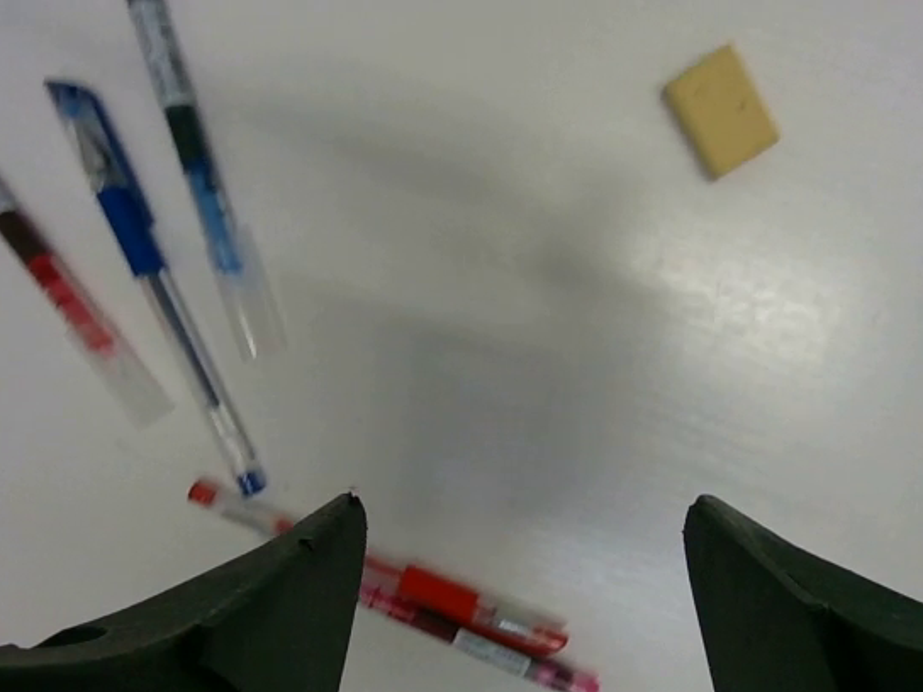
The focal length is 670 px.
> To shift a zoomed-in viewing window from the blue pen at pixel <111, 177> over to the beige eraser at pixel <718, 107>, would the window move left or right?
right
> Does the left side of the frame lie nearer to the beige eraser at pixel <718, 107> than the right side does?
no
> If a pan meant to centre the blue pen at pixel <111, 177> went the right way but far too far, which edge of the view would the blue pen at pixel <111, 177> drift toward, left or right?
right
